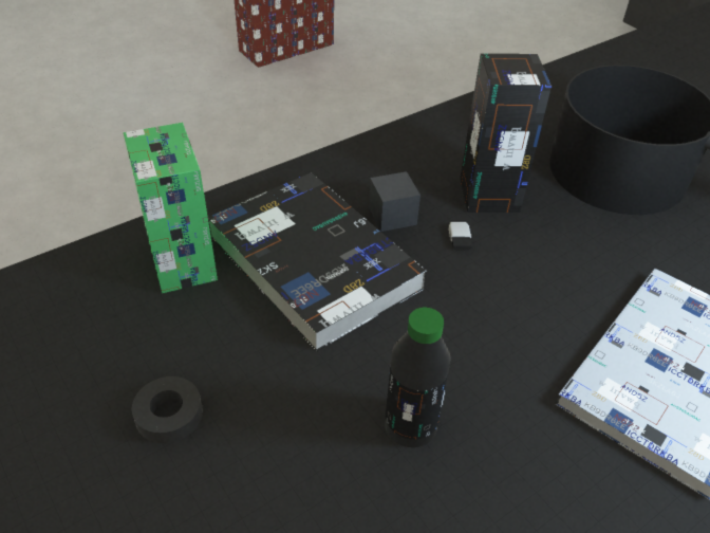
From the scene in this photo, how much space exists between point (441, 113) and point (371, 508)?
26.47 inches

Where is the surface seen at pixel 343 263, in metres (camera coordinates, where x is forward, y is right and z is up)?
(0.834, -0.013, 0.003)

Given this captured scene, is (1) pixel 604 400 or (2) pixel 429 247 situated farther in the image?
(2) pixel 429 247

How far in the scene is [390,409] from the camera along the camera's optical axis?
26.74 inches

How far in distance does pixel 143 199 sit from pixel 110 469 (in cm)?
26.8

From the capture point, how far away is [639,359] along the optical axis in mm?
762

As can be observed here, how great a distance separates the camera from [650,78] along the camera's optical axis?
1021 mm

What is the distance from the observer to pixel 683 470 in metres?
0.669

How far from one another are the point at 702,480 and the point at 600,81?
1.961 feet

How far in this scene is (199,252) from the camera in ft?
2.668

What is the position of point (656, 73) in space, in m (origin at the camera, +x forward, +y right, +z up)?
(1.012, 0.431, 0.275)

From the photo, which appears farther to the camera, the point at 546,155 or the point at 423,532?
the point at 546,155

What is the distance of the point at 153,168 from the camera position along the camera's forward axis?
73.7 cm

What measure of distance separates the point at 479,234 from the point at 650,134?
35.4cm

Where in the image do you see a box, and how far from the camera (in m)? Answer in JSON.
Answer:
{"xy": [172, 205], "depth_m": 0.756}

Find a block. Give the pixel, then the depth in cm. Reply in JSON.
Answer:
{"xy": [394, 201], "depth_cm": 89.4}

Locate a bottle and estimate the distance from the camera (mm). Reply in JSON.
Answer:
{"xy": [417, 380], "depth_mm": 622}

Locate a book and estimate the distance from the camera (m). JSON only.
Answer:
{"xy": [316, 258], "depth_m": 0.839}

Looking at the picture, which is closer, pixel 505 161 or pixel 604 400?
pixel 604 400

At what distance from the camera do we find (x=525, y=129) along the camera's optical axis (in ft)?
2.833

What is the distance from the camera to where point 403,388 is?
2.096 feet
